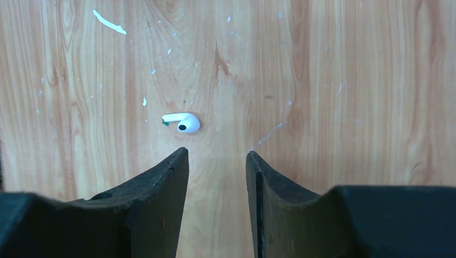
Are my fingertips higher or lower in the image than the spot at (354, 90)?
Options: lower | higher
lower
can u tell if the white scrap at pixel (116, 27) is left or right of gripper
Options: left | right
left
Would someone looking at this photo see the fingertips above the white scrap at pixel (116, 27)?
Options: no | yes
no
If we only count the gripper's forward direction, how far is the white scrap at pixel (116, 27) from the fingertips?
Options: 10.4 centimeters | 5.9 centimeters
10.4 centimeters
